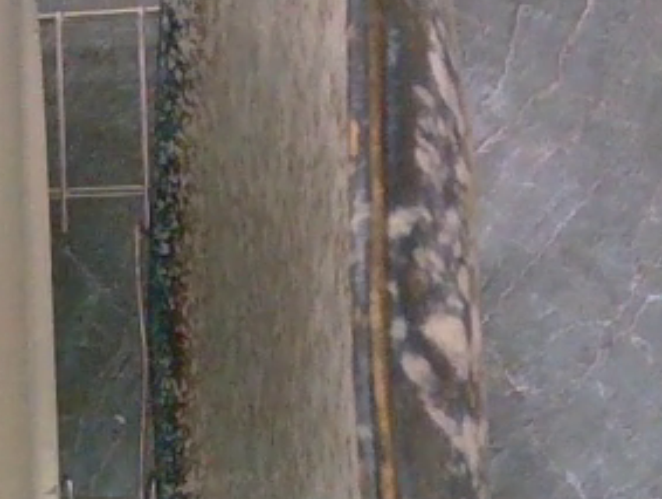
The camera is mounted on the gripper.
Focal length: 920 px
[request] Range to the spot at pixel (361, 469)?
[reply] 6 cm or so.
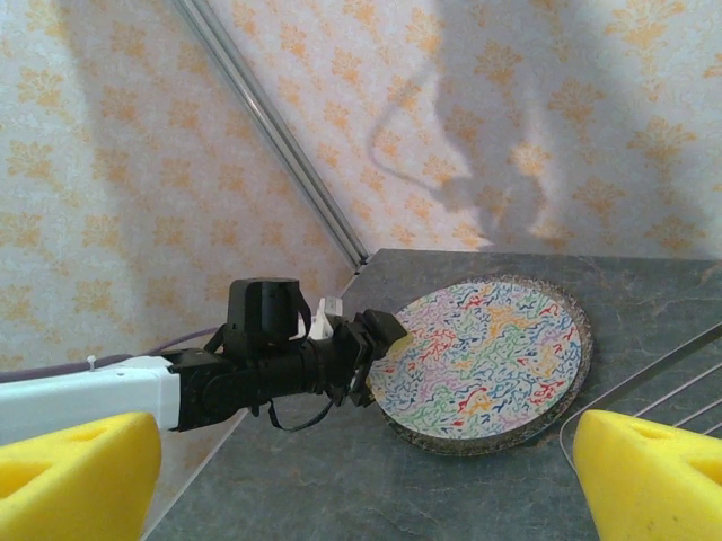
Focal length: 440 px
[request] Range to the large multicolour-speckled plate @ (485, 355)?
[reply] 53 cm or so.
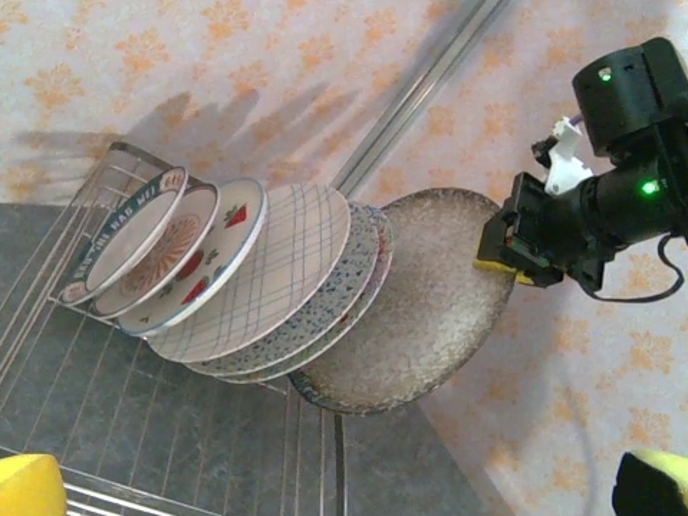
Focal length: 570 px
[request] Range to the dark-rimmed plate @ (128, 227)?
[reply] 61 cm or so.
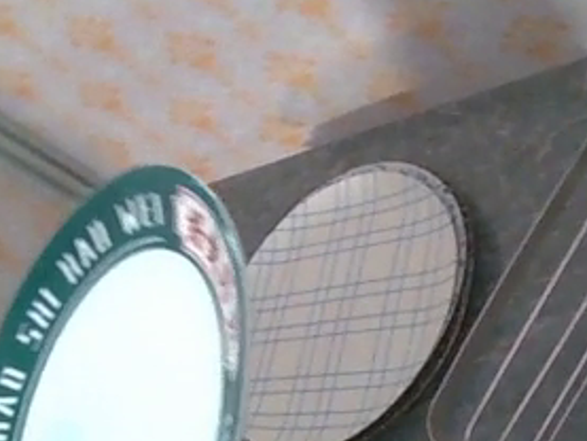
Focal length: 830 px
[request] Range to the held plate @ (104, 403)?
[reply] 30 cm or so.
